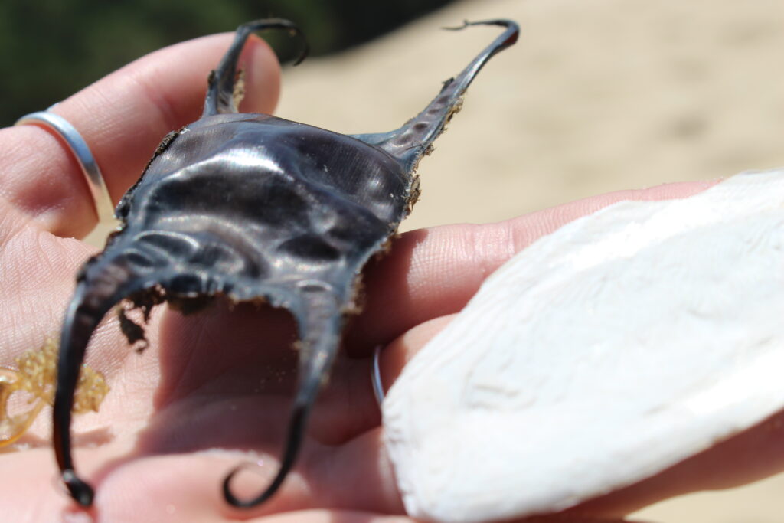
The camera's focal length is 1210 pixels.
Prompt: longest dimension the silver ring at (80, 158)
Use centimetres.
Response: about 2.0 centimetres

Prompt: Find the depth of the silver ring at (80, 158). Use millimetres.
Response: about 189 millimetres

